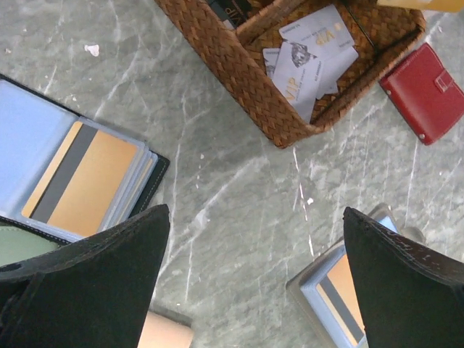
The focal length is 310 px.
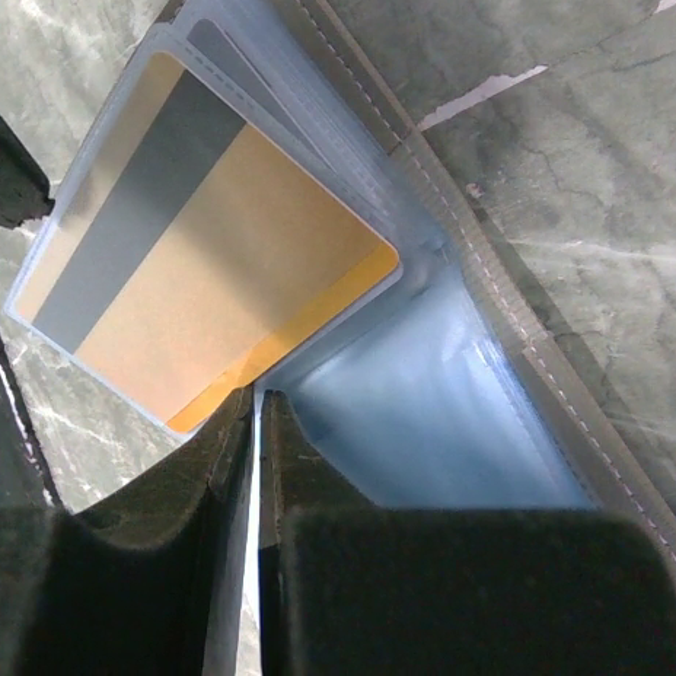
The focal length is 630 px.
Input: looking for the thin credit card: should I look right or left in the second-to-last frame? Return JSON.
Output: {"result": "left"}
